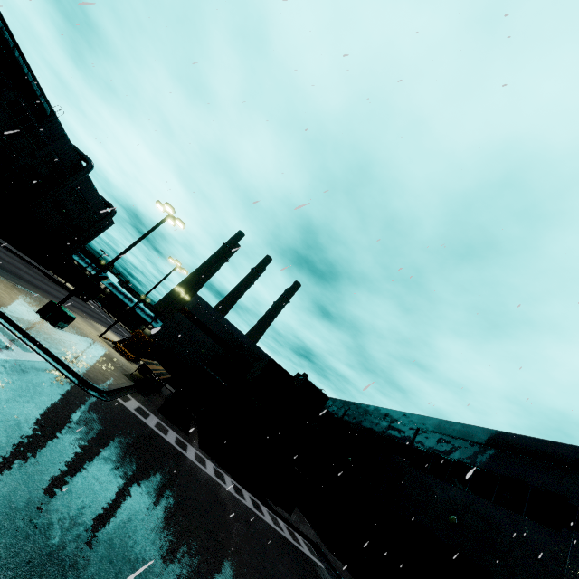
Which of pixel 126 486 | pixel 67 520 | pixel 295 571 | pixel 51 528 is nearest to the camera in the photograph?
pixel 51 528

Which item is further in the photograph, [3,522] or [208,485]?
[208,485]

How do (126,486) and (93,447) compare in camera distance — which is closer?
(126,486)

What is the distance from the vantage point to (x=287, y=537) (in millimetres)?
15438

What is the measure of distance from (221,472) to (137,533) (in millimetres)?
12071

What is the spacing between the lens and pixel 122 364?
2358 cm

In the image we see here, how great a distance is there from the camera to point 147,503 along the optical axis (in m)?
7.98

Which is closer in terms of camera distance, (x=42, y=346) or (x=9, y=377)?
(x=9, y=377)

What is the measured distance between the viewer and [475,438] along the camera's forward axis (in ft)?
56.4

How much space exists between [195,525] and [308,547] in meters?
11.9

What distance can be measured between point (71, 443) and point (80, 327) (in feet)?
64.9

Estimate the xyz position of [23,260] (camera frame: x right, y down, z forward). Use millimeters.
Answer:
(-37433, -4145, 40812)

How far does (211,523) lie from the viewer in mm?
9945

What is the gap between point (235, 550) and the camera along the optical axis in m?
9.49

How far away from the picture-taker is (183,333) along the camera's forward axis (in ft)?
128

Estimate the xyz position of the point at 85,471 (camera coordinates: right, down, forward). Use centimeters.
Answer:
(-504, 450, 715)

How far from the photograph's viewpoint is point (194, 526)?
880 cm

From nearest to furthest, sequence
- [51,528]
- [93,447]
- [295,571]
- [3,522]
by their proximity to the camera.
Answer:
[3,522] < [51,528] < [93,447] < [295,571]

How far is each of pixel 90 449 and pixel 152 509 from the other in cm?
247

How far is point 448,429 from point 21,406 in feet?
72.0

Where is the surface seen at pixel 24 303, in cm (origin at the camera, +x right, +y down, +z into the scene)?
(-1534, 81, 1678)

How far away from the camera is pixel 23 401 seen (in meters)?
7.93

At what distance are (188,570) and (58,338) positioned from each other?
13.7 metres
